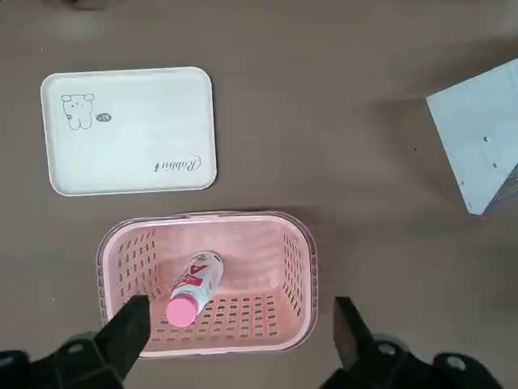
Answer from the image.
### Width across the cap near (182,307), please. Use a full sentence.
The cap near (182,307) has a width of 4.0 cm.

